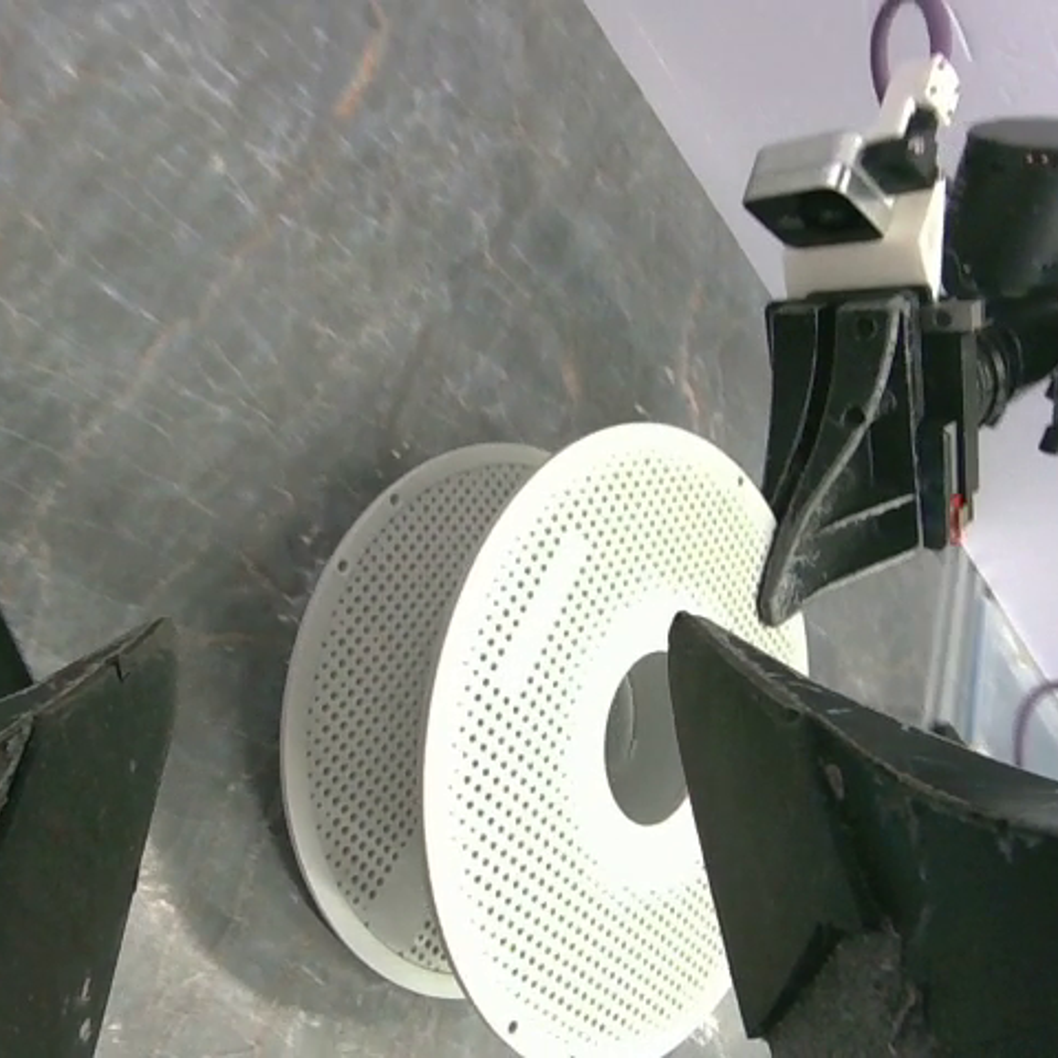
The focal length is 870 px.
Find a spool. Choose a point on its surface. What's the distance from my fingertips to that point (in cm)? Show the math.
Where the fingertips would meet: pixel (420, 644), depth ≈ 14.9 cm
Spool: pixel (492, 825), depth ≈ 22.3 cm
Ahead = object depth − fingertip depth = 22.3 − 14.9 = 7.4 cm
Right of the fingertips ≈ 1.7 cm
Down from the fingertips ≈ 5.7 cm
Distance = √(ahead² + right² + down²) = √(7.4² + 1.7² + 5.7²) = 9.5 cm
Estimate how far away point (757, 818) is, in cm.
10.9
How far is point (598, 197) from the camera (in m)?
0.517
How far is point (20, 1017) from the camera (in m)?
0.094
